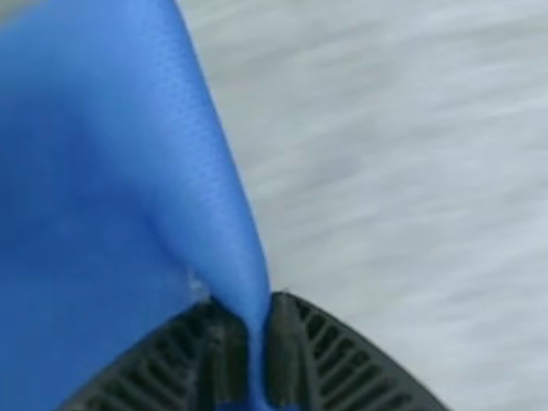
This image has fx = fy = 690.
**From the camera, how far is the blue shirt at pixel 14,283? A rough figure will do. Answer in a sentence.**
The camera is separated from the blue shirt at pixel 14,283 by 156 millimeters.

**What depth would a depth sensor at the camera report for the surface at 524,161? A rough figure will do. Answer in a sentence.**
The distance between the camera and the surface at 524,161 comes out to 142 millimeters.

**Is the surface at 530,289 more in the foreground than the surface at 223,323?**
nope

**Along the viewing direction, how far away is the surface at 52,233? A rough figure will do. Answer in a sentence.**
The photo places the surface at 52,233 at a depth of 153 millimeters.

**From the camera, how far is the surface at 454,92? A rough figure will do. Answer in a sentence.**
In this image, the depth of the surface at 454,92 is roughly 144 millimeters.

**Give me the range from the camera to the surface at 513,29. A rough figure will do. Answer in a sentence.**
The camera is separated from the surface at 513,29 by 139 millimeters.

